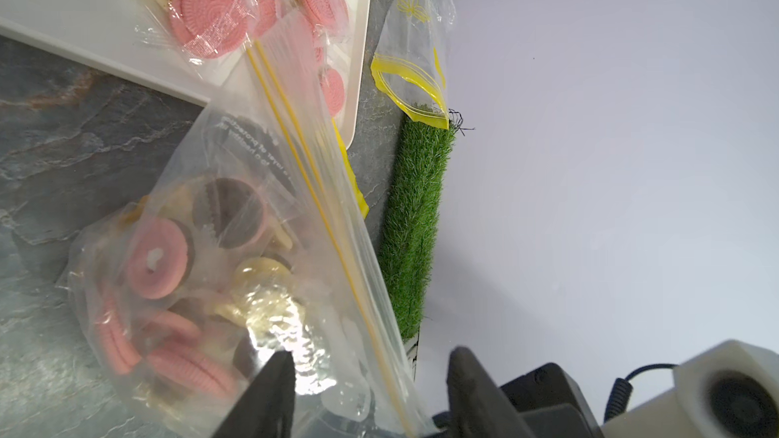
(1) Tell me the distance from the viewpoint to the ziploc bag near (408, 60). Answer in meters. Number only.
Solution: 0.451
(2) If I wanted my jaws lined up with the ziploc bag near (408, 60), how far would I slide sideways? Answer in meters.
Solution: 0.060 to the right
